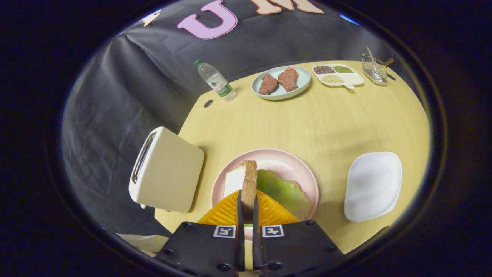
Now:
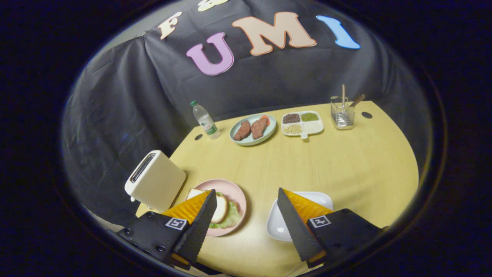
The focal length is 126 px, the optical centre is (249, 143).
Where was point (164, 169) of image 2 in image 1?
[174, 148]
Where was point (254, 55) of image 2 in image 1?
[261, 14]
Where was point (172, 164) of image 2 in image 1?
[183, 141]
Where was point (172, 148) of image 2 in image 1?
[178, 123]
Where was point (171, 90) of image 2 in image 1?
[166, 64]
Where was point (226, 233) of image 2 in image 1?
hidden
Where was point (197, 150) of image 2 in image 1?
[211, 118]
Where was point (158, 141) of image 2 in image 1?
[160, 120]
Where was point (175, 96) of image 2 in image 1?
[171, 68]
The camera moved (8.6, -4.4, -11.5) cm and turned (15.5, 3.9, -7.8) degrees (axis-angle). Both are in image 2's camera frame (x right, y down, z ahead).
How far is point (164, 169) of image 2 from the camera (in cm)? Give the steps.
Match in image 1: (174, 148)
Lens distortion: too large to triangulate
Depth ~ 35.2 cm
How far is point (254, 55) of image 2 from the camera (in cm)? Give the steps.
Match in image 1: (261, 14)
Lens distortion: too large to triangulate
Depth ~ 47.4 cm
